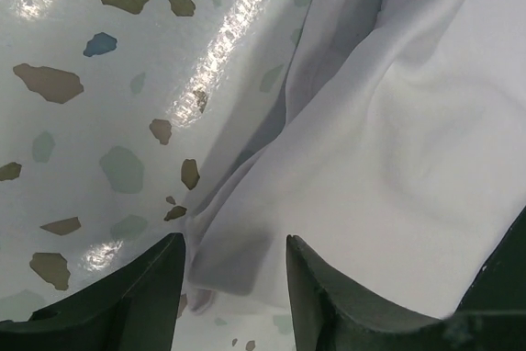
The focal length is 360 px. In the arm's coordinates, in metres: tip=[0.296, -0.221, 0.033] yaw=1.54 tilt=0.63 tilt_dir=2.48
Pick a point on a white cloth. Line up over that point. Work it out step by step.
White cloth: pixel (404, 167)
Where the gripper would land: (234, 241)
Error right in the image ≈ 0.074 m
Error up in the image ≈ 0.027 m
Image right, in the arm's axes = (cos(yaw), sin(yaw)) = (cos(1.54), sin(1.54)) = (0.031, 1.000)
Image up, in the arm's axes = (-sin(yaw), cos(yaw)) = (-1.000, 0.031)
Move = error right × image right + error up × image up = 0.074 × (0.031, 1.000) + 0.027 × (-1.000, 0.031) = (-0.025, 0.075) m
New position = tip + move = (0.296, -0.221) + (-0.025, 0.075) = (0.271, -0.146) m
Distance to move = √((-0.025)² + 0.075²) = 0.079 m
Lined up before moving (within 0.02 m)? 0.079 ≥ 0.02, so no
